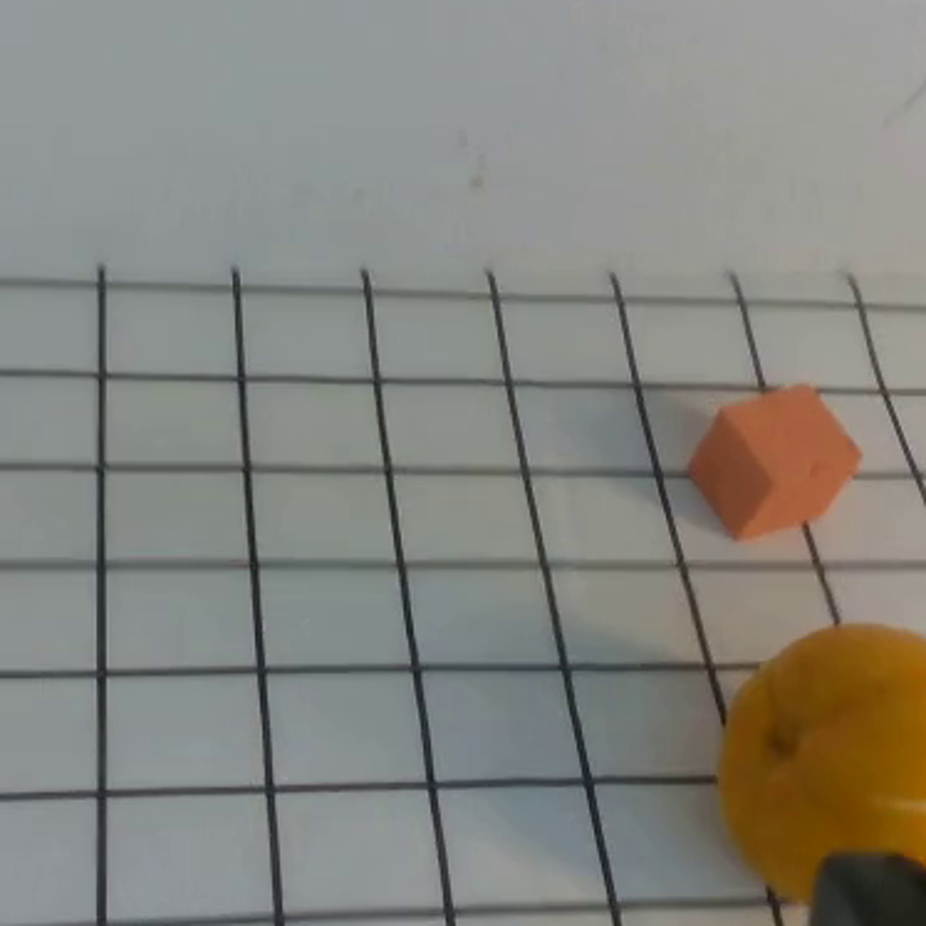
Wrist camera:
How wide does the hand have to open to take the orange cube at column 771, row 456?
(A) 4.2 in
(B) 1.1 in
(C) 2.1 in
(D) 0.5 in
C
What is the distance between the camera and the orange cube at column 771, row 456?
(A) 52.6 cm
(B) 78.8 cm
A
